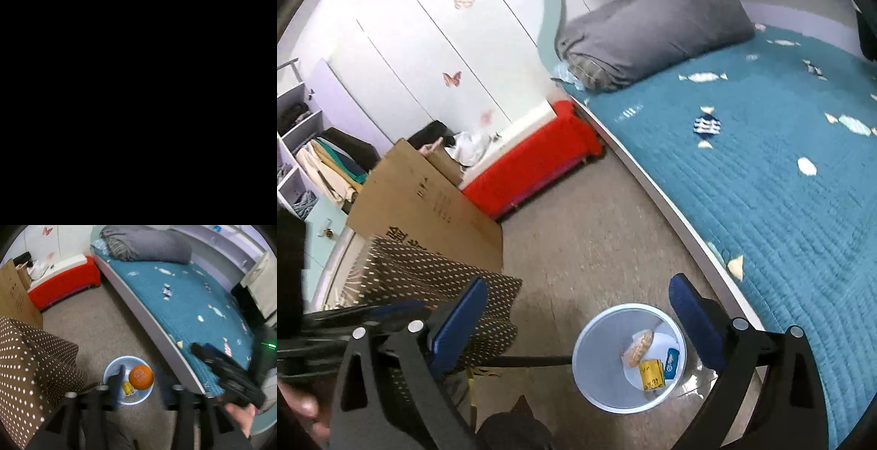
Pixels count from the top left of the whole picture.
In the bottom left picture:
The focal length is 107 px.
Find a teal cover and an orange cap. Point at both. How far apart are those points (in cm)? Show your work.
Teal cover: at (199, 308), depth ≈ 55.1 cm
Orange cap: at (141, 377), depth ≈ 10.0 cm
Offset in the image plane ≈ 43.0 cm
Depth offset = 55.1 - 10.0 = 45.1 cm
Distance = √(offset in the image plane² + depth offset²) = √(43.0² + 45.1²) = 62.3 cm
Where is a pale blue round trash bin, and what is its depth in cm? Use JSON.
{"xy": [107, 373], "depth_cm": 49.4}
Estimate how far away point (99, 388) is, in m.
0.07
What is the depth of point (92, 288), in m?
1.04
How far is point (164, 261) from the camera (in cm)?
77.8
